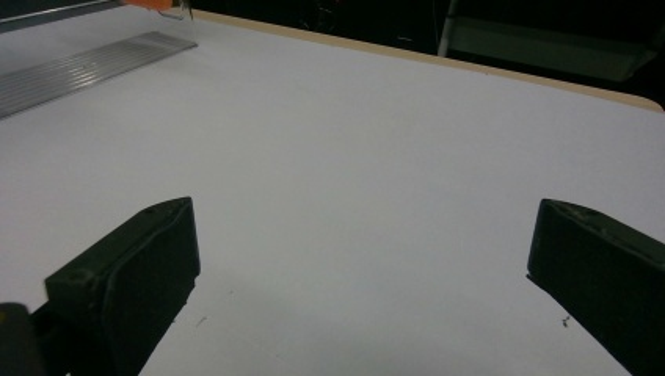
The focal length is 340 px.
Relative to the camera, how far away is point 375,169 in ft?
0.850

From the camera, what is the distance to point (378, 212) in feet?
0.740

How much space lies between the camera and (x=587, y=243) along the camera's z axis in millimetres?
73

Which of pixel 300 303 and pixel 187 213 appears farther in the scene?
pixel 300 303

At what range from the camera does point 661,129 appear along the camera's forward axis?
0.316m

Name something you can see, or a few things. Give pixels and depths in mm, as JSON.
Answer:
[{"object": "tray", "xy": [85, 66], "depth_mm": 383}]

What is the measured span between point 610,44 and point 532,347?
66.05 inches

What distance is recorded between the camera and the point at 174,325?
16.3 cm

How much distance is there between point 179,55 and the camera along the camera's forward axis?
421mm

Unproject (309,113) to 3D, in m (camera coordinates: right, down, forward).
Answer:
(-0.020, -0.071, 0.320)

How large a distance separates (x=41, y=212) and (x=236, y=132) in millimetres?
144

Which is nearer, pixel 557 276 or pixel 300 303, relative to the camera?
pixel 557 276

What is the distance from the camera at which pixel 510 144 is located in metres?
0.289

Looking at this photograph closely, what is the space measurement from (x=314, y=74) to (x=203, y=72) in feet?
0.413

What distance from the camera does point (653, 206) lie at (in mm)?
237

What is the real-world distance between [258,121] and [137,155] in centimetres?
10.2

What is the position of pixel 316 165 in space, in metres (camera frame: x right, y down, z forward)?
(-0.012, -0.018, 0.261)

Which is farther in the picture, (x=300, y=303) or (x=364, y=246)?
(x=364, y=246)
